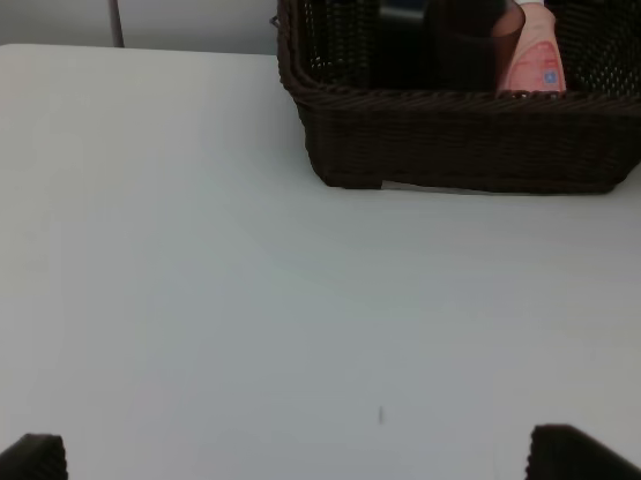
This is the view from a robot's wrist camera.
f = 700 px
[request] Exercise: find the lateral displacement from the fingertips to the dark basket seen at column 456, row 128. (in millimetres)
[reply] About 120 mm right, I think.
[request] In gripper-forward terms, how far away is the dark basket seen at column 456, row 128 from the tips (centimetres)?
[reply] Roughly 37.6 cm ahead of the tips.
